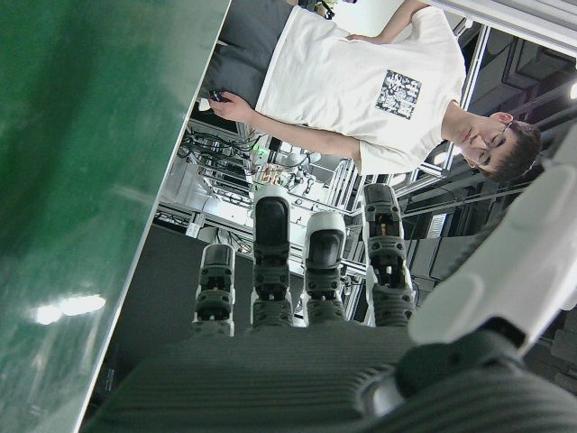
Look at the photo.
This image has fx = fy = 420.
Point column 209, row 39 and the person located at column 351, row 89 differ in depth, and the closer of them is point column 209, row 39.
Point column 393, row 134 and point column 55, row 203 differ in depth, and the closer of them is point column 55, row 203.
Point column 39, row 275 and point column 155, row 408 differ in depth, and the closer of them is point column 155, row 408.
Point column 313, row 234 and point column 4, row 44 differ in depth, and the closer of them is point column 4, row 44.
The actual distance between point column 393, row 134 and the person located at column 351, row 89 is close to 0.210 meters.
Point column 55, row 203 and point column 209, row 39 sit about 0.138 meters from each other.
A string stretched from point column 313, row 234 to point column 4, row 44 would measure 0.158 meters.
